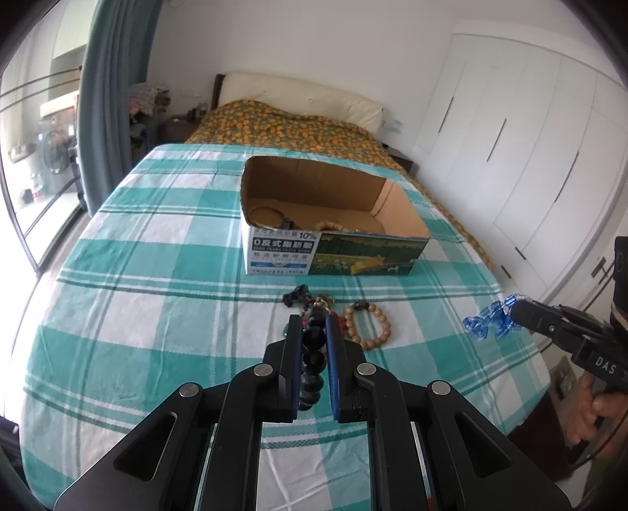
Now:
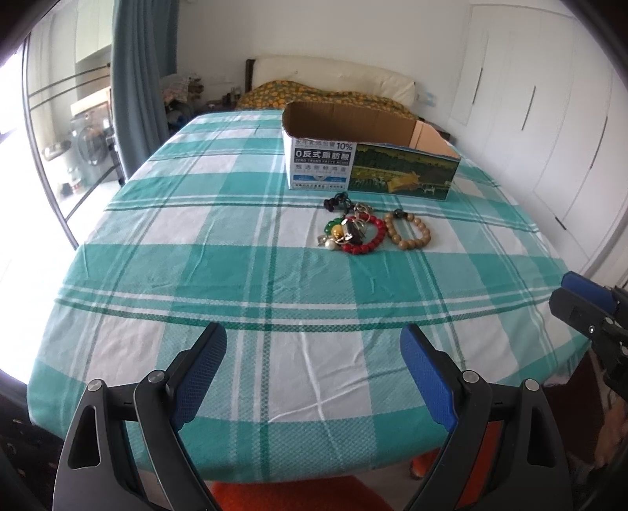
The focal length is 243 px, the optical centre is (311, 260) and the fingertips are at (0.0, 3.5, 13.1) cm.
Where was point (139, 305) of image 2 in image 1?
[111, 416]
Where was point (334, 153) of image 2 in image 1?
[296, 243]
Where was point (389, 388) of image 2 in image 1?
[346, 487]
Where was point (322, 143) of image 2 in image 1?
[283, 233]
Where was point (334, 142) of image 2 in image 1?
[297, 231]
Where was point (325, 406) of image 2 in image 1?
[293, 506]
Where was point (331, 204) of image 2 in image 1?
[290, 300]
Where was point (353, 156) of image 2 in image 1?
[316, 245]
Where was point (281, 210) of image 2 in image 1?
[238, 305]
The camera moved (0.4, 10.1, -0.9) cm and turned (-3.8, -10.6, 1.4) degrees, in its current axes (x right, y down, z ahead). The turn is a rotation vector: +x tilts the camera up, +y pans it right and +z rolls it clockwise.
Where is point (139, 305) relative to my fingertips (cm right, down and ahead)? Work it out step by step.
Same point in image 1: (111, 416)
Lens distortion: too large to triangulate
Depth ≈ 18.8 cm
Right of the camera ≈ -16.6 cm
Down from the camera ≈ 4.3 cm
Offset = (right, down, depth) - fingertips = (-16.6, 4.3, 18.8) - (0.0, 3.5, 13.1) = (-16.6, 0.8, 5.7) cm
Is that point where the fingertips would close? no
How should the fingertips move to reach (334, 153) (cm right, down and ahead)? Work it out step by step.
Same point in image 1: (296, 243)
Lens distortion: too large to triangulate
Depth ≈ 30.5 cm
Right of the camera ≈ 3.1 cm
Down from the camera ≈ -14.4 cm
Offset = (right, down, depth) - fingertips = (3.1, -14.4, 30.5) - (0.0, 3.5, 13.1) = (3.1, -17.9, 17.4) cm
Is that point where the fingertips would close? no
